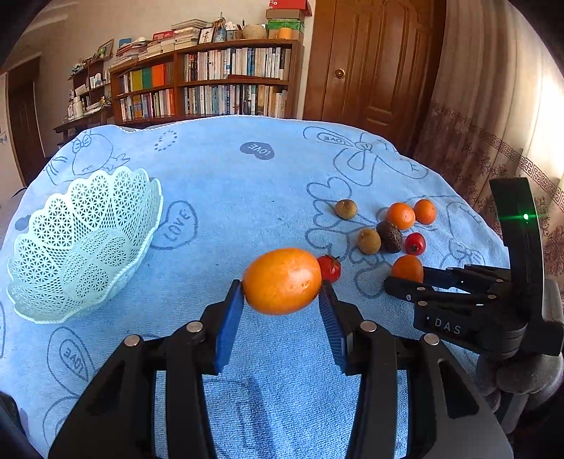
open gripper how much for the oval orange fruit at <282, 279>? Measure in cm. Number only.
4.2
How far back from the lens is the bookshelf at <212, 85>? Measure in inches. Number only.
45.6
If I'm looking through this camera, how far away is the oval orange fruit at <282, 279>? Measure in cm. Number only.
10.6
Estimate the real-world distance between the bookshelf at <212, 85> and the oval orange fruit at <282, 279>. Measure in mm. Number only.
1517
